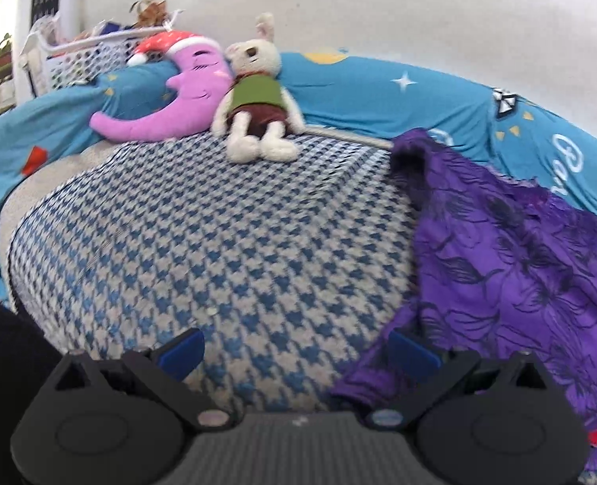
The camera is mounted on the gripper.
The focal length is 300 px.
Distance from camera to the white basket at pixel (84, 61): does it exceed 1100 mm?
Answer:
No.
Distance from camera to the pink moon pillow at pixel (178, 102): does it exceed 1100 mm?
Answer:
No.
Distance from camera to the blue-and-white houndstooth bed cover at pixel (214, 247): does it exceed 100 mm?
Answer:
Yes.
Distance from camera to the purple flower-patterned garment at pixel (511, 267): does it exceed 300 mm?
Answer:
No.
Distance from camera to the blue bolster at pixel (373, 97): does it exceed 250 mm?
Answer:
Yes.
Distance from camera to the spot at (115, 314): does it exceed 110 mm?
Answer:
Yes.
